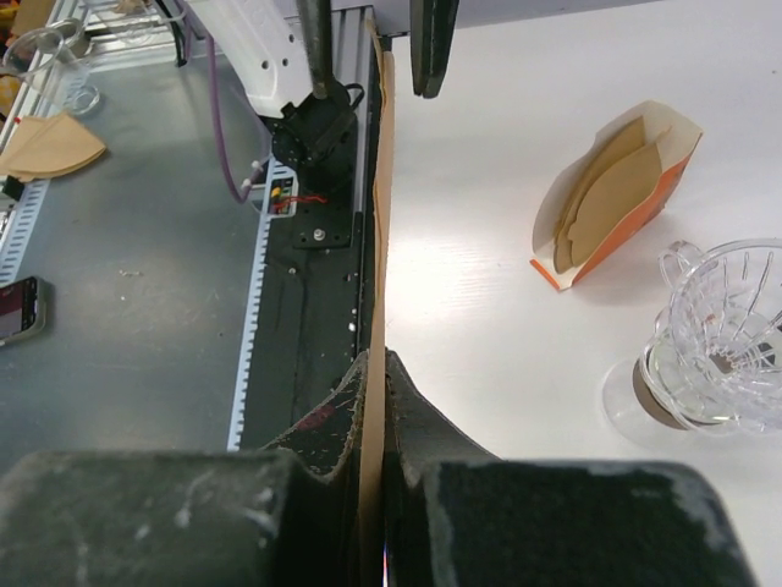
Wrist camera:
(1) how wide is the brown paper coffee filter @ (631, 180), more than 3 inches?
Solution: No.
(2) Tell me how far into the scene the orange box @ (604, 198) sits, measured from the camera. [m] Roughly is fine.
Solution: 0.44
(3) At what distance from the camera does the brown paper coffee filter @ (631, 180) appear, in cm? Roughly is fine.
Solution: 44
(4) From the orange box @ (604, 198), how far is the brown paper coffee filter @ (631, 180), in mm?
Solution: 28
